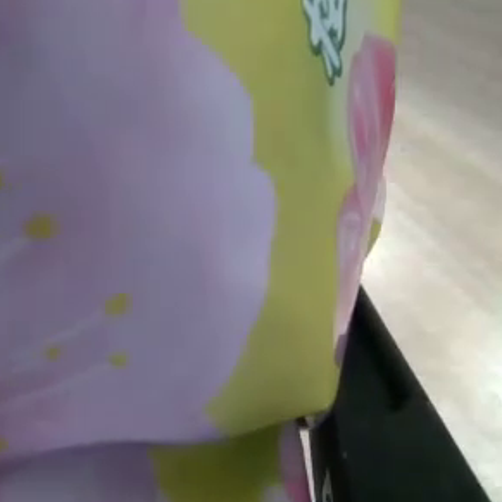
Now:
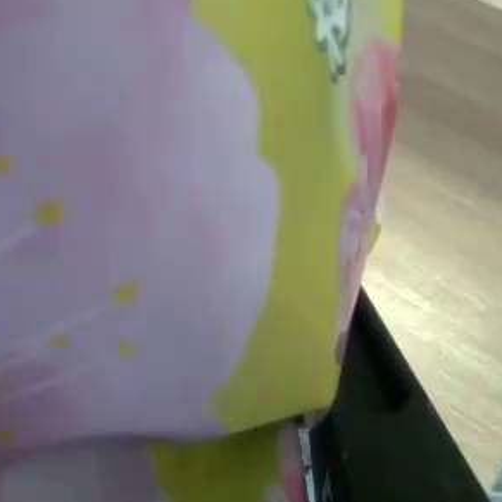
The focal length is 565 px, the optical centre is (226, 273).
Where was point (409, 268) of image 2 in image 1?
out of view
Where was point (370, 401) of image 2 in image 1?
on the gripper
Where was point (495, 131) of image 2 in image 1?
out of view
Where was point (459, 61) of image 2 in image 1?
out of view
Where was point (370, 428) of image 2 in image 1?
on the gripper
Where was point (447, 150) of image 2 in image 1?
out of view
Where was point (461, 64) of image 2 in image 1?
out of view
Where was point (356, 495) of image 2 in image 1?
on the gripper
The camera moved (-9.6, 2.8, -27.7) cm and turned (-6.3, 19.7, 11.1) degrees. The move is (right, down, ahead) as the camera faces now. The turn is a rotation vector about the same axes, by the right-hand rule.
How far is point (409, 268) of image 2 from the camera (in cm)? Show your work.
Match in image 1: out of view, so can't triangulate
Depth ≈ 54.2 cm
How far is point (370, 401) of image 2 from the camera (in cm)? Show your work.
Match in image 1: it moves with the camera, so can't triangulate
Depth ≈ 8.4 cm
